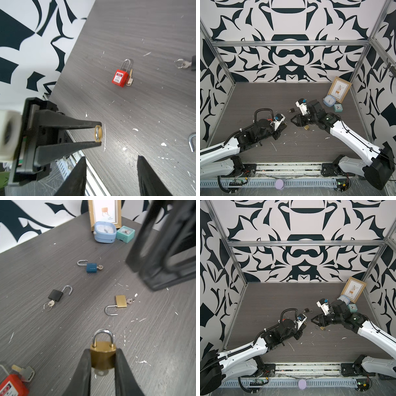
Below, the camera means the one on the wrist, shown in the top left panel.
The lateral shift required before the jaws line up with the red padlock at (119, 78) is three centimetres right.
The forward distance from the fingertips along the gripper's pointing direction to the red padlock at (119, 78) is twenty-eight centimetres.
